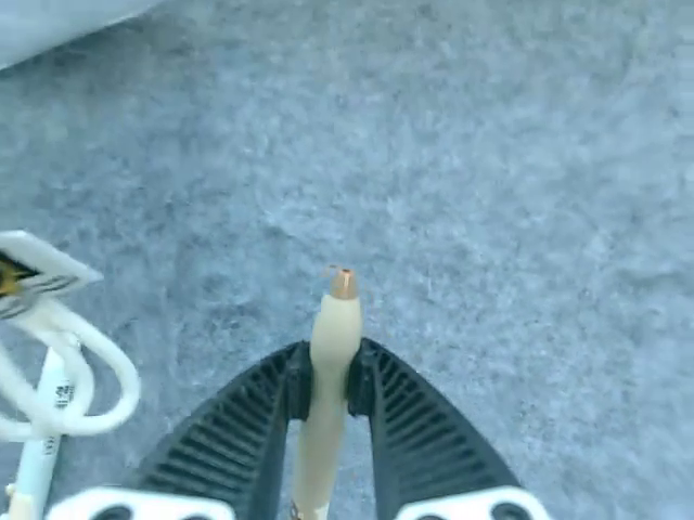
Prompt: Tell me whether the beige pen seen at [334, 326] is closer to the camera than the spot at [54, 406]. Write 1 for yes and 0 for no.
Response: 1

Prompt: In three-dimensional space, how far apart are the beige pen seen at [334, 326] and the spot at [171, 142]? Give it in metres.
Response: Approx. 0.147 m

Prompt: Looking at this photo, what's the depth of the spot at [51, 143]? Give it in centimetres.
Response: Approx. 22.7 cm

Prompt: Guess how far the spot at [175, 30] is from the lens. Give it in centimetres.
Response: Approx. 23.0 cm

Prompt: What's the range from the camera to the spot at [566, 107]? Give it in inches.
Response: Approx. 7.8 in

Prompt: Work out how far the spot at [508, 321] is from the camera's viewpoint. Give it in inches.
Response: Approx. 7.3 in

